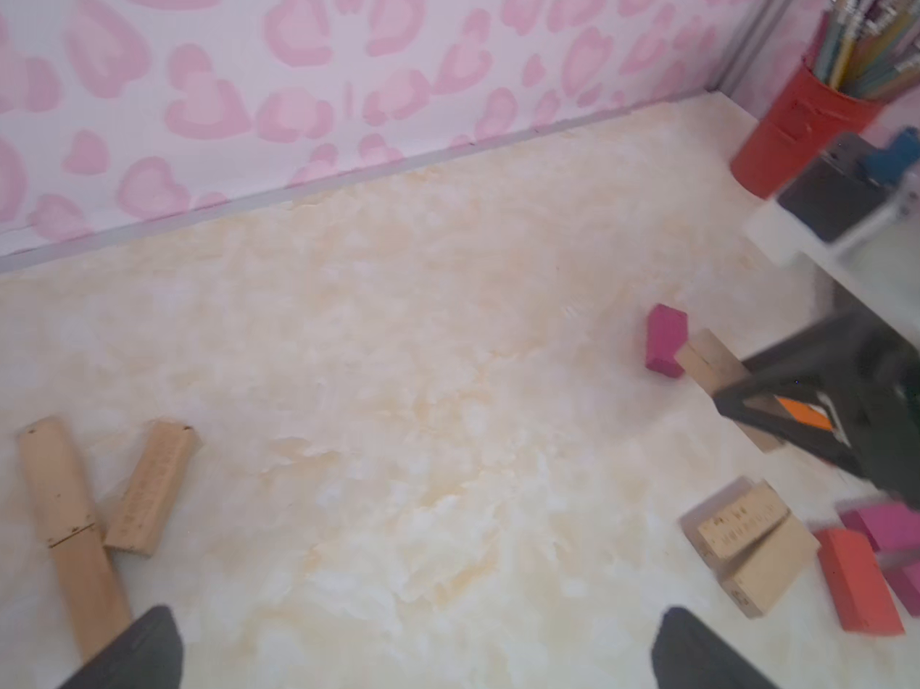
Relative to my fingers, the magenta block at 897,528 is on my right.
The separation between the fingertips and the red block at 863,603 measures 37.3 centimetres.
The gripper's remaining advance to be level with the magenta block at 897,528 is 19.2 centimetres.
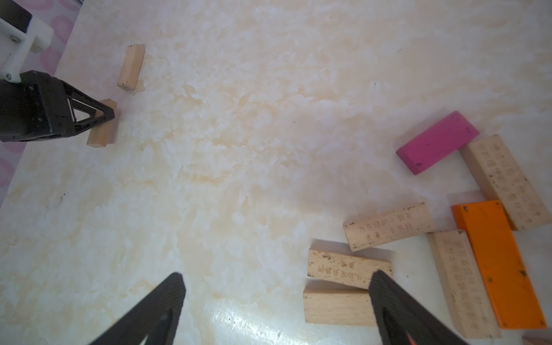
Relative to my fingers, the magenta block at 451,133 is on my right.
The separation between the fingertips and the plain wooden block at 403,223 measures 14.6 centimetres.
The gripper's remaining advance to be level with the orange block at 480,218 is 7.0 centimetres.
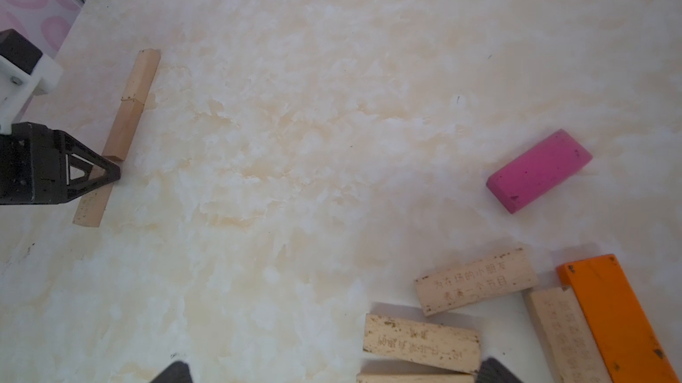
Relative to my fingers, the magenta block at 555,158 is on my right.
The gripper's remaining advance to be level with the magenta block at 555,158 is 14.0 centimetres.
